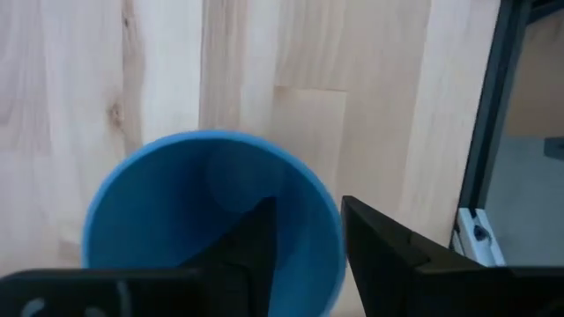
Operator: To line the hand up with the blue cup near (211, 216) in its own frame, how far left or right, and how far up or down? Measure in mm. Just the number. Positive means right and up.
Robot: (-54, -35)
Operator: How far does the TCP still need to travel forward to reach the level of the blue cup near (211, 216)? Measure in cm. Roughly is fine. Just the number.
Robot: 5
